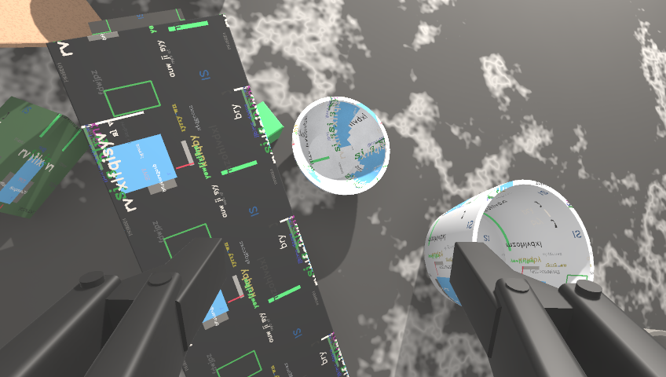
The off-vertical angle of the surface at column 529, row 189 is 4°.
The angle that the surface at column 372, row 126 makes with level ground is 72°.
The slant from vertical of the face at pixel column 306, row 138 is 38°.
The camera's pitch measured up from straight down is 21°.
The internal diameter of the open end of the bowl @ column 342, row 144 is 0.074 meters.
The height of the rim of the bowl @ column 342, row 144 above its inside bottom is 0.029 meters.
